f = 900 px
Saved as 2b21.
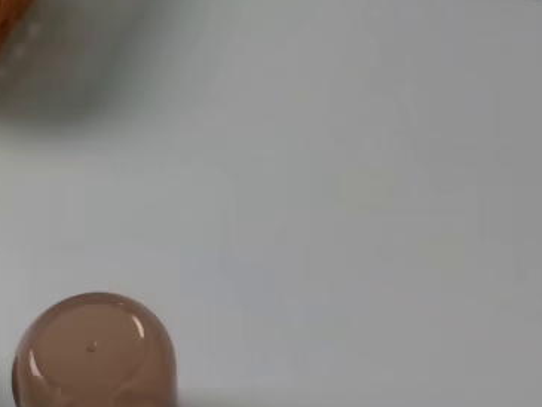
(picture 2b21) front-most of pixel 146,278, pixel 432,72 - Pixel 146,278
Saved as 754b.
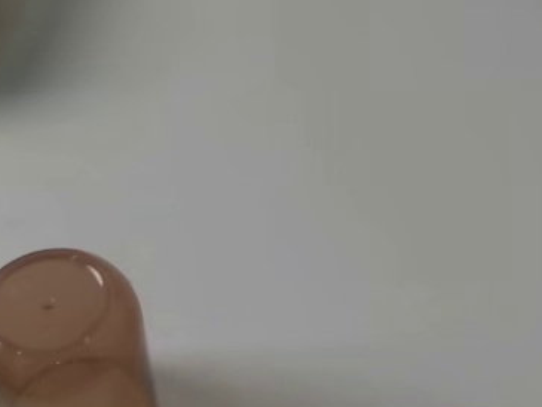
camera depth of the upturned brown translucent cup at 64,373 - 31 cm
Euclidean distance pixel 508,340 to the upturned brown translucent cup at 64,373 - 22 cm
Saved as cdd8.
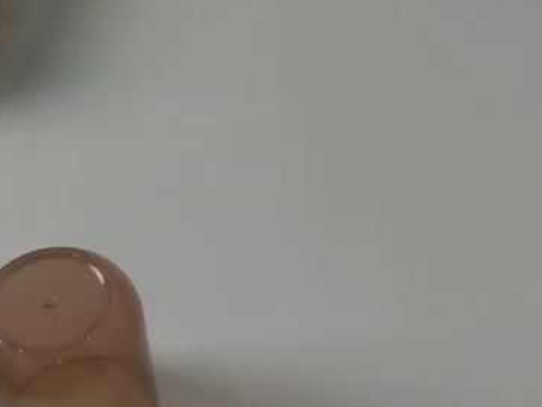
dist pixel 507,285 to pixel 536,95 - 15 cm
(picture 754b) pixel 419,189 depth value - 49 cm
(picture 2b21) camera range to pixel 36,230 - 51 cm
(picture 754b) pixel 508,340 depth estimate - 43 cm
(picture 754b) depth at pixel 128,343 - 32 cm
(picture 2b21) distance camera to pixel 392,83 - 61 cm
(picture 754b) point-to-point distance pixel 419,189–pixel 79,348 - 24 cm
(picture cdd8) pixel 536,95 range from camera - 55 cm
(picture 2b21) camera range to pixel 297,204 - 53 cm
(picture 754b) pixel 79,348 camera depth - 31 cm
